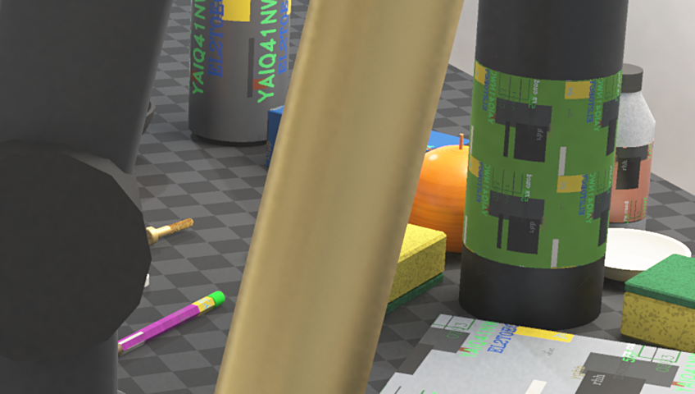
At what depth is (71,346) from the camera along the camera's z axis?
856 millimetres

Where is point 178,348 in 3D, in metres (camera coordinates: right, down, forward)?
(-0.097, 0.087, 1.214)

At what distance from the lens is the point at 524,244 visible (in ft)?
4.098

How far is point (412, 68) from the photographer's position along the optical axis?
2.048ft

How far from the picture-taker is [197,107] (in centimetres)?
159.1

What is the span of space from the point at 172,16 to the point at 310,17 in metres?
1.355

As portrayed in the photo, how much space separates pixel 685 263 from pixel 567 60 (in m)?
0.162

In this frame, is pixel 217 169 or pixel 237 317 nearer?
pixel 237 317

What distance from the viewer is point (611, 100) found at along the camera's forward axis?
1.240m

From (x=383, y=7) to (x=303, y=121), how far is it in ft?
0.137

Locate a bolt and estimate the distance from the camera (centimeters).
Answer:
[167,230], 138.5 centimeters

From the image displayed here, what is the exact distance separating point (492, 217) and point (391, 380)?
0.145m

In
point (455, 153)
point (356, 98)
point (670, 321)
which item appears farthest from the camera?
point (455, 153)

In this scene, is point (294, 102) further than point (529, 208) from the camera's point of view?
No

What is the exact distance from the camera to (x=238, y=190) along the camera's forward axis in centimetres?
149.5

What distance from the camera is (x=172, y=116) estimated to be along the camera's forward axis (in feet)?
5.456

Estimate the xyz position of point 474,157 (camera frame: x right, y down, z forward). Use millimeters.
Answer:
(76, -24, 1261)

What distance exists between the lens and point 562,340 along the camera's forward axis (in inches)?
48.23
